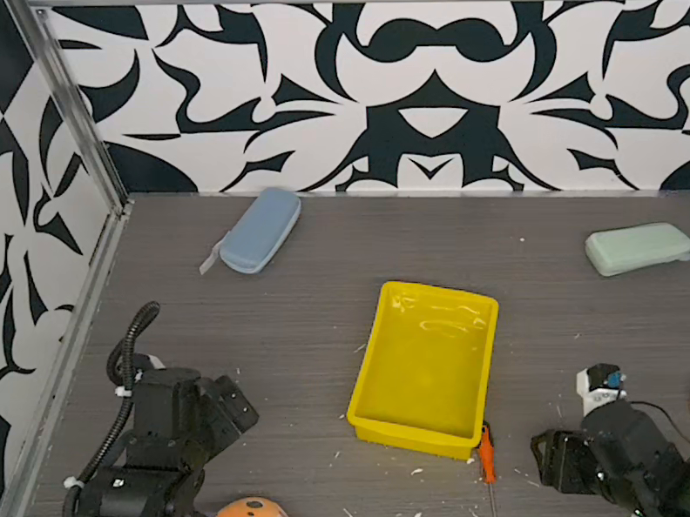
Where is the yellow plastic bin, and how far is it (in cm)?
(422, 386), 97.9 cm
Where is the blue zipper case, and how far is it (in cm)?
(253, 240), 113.9 cm
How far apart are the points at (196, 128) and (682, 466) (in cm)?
92.9
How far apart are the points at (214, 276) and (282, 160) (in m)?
0.258
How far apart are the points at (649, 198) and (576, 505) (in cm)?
65.3
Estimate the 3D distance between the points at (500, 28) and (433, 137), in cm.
23.4
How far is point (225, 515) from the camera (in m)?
0.780
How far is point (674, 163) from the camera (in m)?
1.233
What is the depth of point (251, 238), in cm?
114.2
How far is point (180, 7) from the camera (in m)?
0.992
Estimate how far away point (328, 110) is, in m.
1.142
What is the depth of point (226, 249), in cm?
112.5
